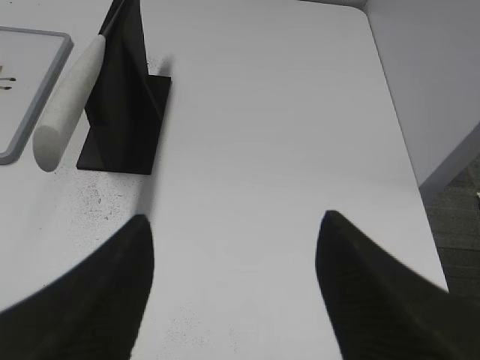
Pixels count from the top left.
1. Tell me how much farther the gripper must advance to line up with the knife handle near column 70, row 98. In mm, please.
The knife handle near column 70, row 98: 154 millimetres.
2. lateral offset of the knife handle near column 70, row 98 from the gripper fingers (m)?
I'd say 0.112 metres left.
